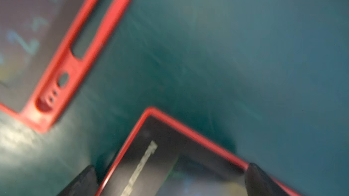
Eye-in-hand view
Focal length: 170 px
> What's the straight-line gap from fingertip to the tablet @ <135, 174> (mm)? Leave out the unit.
19
